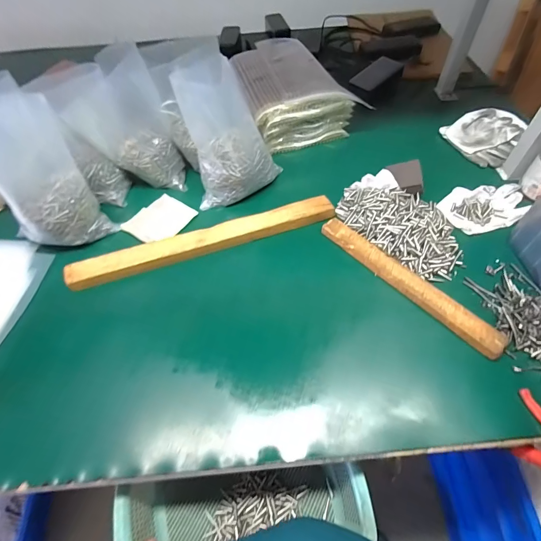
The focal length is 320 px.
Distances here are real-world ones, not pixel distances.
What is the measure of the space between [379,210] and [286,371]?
0.307 meters

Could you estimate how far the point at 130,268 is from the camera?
0.521m

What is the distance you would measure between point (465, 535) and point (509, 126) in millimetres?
944

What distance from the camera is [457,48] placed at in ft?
2.229

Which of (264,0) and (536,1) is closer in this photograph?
(536,1)

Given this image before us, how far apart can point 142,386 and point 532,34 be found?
1.947 metres

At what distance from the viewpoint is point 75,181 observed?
538 millimetres

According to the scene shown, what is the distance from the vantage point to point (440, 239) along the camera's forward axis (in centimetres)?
51.4

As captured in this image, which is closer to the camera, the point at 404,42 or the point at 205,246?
the point at 205,246

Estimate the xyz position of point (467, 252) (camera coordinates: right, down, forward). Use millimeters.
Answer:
(317, -29, 519)

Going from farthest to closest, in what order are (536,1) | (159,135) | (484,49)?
(484,49) → (536,1) → (159,135)

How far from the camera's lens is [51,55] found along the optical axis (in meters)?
0.941

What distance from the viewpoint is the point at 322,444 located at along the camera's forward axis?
372mm

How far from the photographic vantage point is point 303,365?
1.437 ft

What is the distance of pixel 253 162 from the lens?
568 mm

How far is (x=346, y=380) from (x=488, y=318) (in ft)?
0.717

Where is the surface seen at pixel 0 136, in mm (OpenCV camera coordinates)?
(-373, -185, 445)

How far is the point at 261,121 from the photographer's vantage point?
624 millimetres

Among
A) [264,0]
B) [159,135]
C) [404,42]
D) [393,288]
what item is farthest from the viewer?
[264,0]

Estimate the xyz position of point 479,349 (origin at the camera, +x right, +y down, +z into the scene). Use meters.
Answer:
(0.274, 0.103, 0.423)

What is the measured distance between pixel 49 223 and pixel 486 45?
76.86 inches

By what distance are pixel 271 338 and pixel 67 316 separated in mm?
317

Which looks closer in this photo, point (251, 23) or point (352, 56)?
point (352, 56)
